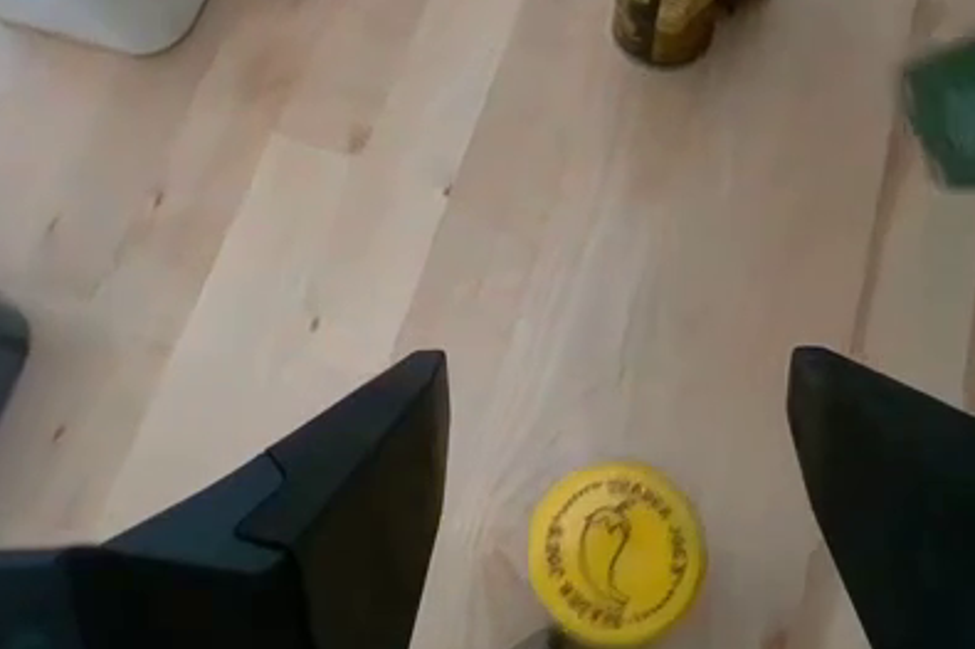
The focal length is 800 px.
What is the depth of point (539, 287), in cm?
35.4
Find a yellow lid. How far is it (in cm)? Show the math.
Location: (618, 531)
Edge pixels: (531, 555), (704, 555)
Span in the image = 704 − 531 = 173 px
Actual span ≈ 4.7 cm
Distance = focal length × actual span ÷ span in the image = 800 × 4.7 ÷ 173 = 21.7 cm
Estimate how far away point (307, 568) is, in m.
0.06
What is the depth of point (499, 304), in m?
0.35
